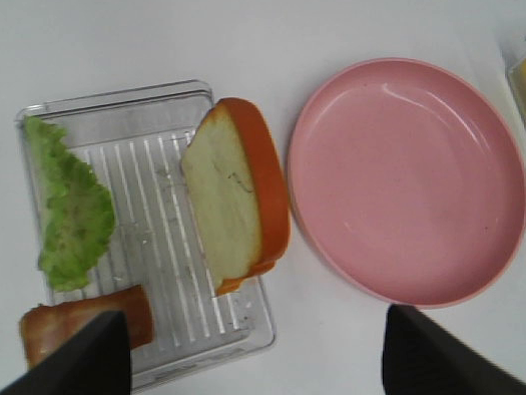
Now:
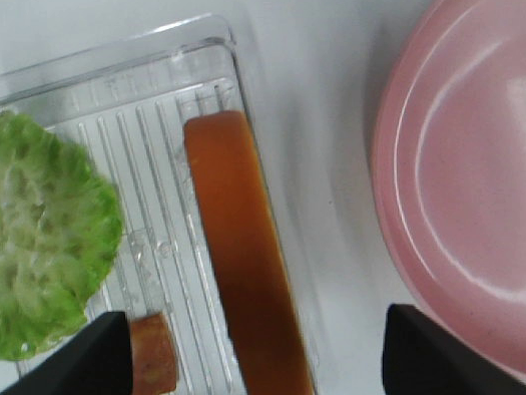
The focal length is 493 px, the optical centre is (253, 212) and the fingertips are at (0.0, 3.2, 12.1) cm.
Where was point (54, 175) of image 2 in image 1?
[69, 179]
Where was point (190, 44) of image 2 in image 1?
[185, 93]
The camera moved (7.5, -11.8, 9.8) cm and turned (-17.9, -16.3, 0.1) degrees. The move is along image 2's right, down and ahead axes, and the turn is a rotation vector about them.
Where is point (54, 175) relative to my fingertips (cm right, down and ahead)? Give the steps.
Match in image 1: (69, 179)
Lens distortion: small
Corrected for the turn = (69, 179) rotated by (17.9, 16.3, -0.1) degrees = (211, 22)
Parallax in x = 211 - 54 = 157 px
Pixels from centre = 211 - 253 = -42 px
Depth = (focal length × move right - pixels from centre × move ahead) / parallax = (493 × 7.5 - (-42) × 9.8) / 157 = (3697.5 - (-411.6)) / 157 = 4109.1 / 157 = 26.2 cm
Right of the camera = (x - centre x) × depth / focal length = (54 - 253) × 26.2 / 493 = -10.6 cm
Down from the camera = (y - centre y) × depth / focal length = (175 - 212) × 26.2 / 493 = -2.0 cm
From the fingertips = (right, down, depth) - fingertips = (-10.6, -2.0, 26.2) - (0.0, 3.2, 12.1) = (-10.6, -5.2, 14.1) cm
Between the fingers? no
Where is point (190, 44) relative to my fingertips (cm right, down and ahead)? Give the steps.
Match in image 1: (185, 93)
Lens distortion: small
Corrected for the turn = (185, 93) rotated by (17.9, 16.3, -0.1) degrees = (327, -91)
Parallax in x = 327 - 190 = 137 px
Pixels from centre = 327 - 253 = 74 px
Depth = (focal length × move right - pixels from centre × move ahead) / parallax = (493 × 7.5 - 74 × 9.8) / 137 = (3697.5 - 725.2) / 137 = 2972.3 / 137 = 21.7 cm
Right of the camera = (x - centre x) × depth / focal length = (190 - 253) × 21.7 / 493 = -2.8 cm
Down from the camera = (y - centre y) × depth / focal length = (44 - 212) × 21.7 / 493 = -7.4 cm
From the fingertips = (right, down, depth) - fingertips = (-2.8, -7.4, 21.7) - (0.0, 3.2, 12.1) = (-2.8, -10.6, 9.6) cm
Between the fingers? no
